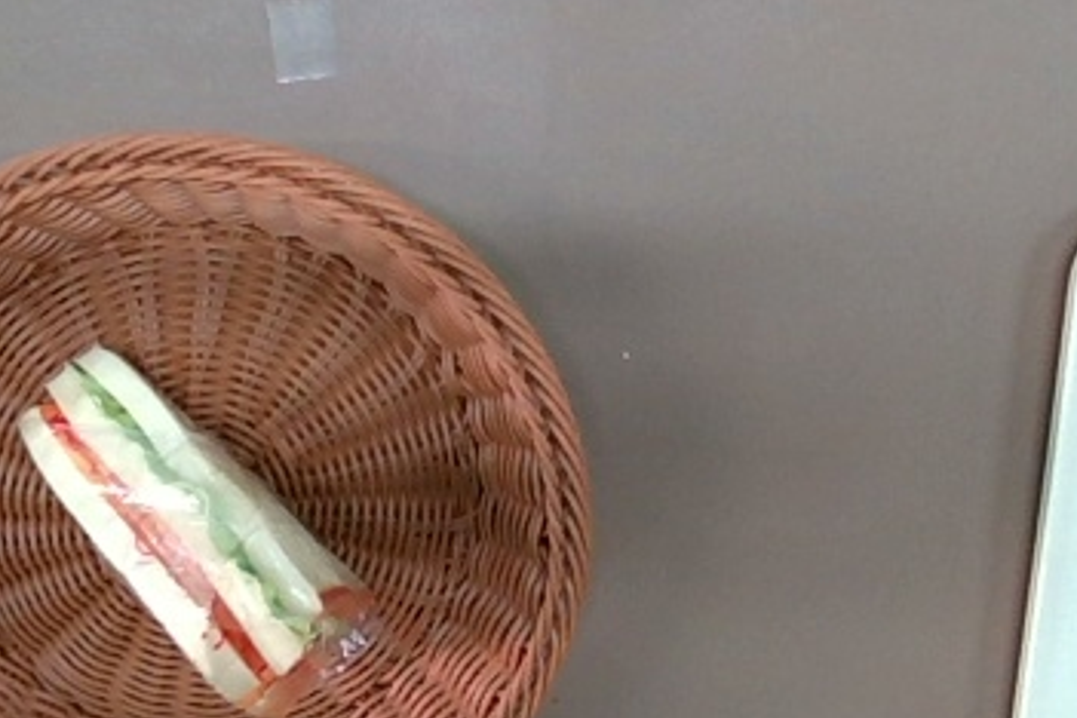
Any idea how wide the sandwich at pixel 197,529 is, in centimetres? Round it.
Roughly 5 centimetres.
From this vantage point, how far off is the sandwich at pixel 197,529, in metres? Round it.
The depth is 0.40 metres.
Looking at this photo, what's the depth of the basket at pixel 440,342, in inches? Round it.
The camera is 18 inches from the basket at pixel 440,342.
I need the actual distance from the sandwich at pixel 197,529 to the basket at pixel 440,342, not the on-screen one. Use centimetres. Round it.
Roughly 12 centimetres.
